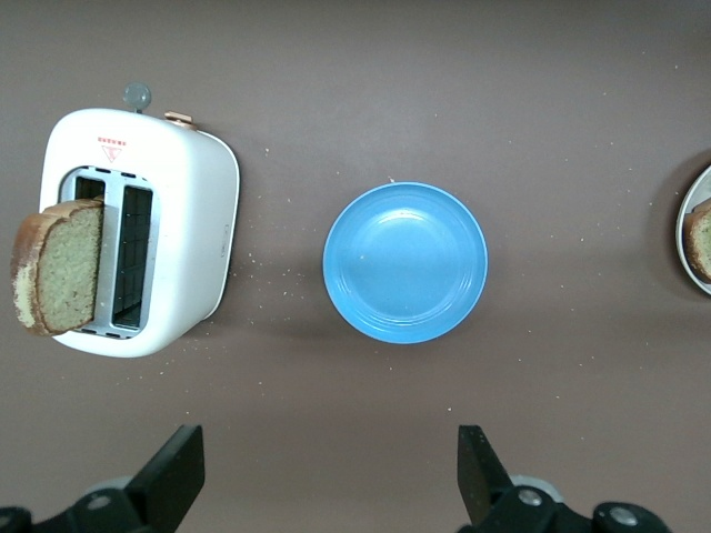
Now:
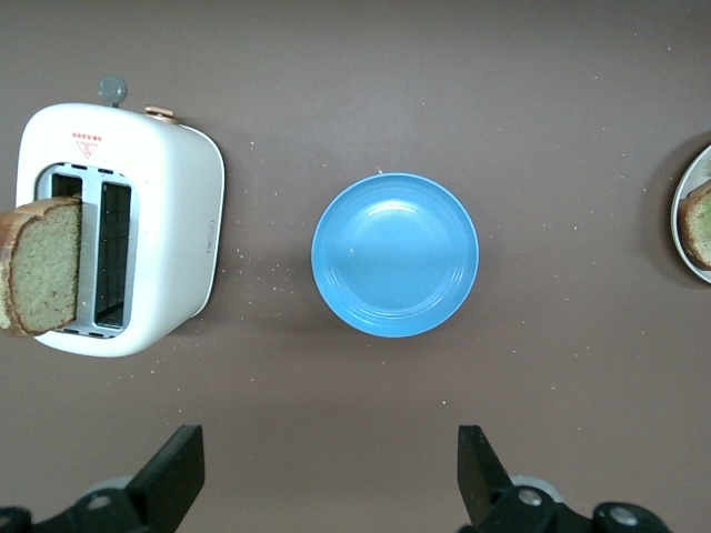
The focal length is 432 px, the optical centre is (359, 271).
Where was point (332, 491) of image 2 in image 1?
[337, 495]
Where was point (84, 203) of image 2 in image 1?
[107, 206]
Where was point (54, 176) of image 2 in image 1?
[78, 178]
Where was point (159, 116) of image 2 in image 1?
[178, 121]
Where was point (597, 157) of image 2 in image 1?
[604, 170]
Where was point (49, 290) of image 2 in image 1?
[70, 290]
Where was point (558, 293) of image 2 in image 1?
[564, 303]
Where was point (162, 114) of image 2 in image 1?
[181, 120]
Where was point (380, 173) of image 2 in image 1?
[392, 182]
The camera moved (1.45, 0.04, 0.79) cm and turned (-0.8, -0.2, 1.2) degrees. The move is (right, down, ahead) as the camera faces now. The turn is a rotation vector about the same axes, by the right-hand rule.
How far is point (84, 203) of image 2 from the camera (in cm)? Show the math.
Same point in image 1: (107, 206)
Lens distortion: small
With the camera's turn undone = (107, 206) rotated by (0.8, 0.2, -1.2) degrees = (107, 205)
Shift in x = 107 − 84 = 23 px
Pixels from centre = 107 − 359 = -252 px
Depth = (focal length × move right − pixels from centre × move ahead) ÷ shift = (432 × 1.45 − (-252) × 0.79) ÷ 23 = (626.4 − (-199.08)) ÷ 23 = 825.48 ÷ 23 = 35.9 cm
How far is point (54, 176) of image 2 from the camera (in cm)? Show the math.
Same point in image 1: (78, 178)
Lens distortion: small
With the camera's turn undone = (78, 178) rotated by (0.8, 0.2, -1.2) degrees = (77, 178)
Shift in x = 77 − 54 = 23 px
Pixels from centre = 77 − 359 = -282 px
Depth = (focal length × move right − pixels from centre × move ahead) ÷ shift = (432 × 1.45 − (-282) × 0.79) ÷ 23 = (626.4 − (-222.78)) ÷ 23 = 849.18 ÷ 23 = 36.9 cm
